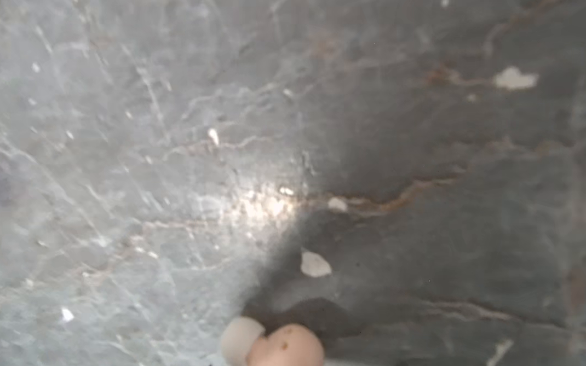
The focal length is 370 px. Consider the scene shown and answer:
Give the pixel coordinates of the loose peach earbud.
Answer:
(285,362)

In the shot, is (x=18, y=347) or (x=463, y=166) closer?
(x=463, y=166)

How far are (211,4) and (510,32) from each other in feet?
0.18

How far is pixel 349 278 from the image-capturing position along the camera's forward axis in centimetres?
8.7

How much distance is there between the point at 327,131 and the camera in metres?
0.08

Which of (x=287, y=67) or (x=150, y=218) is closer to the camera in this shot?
(x=287, y=67)

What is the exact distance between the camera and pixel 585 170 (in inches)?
2.45

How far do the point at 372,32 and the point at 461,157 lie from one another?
1.08 inches

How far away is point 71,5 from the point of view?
0.278 ft

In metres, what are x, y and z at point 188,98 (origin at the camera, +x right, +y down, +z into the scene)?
(-0.023, -0.018, 0.084)

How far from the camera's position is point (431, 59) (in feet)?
0.21

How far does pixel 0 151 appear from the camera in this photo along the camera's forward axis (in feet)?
0.37

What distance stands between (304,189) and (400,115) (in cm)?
2.6

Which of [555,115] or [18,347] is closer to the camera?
[555,115]

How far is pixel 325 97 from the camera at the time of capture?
7.3 cm

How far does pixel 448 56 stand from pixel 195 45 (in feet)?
0.17

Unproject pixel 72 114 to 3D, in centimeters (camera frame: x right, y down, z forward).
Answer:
(-5.6, -1.7, 9.7)

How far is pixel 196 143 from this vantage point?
0.09 meters
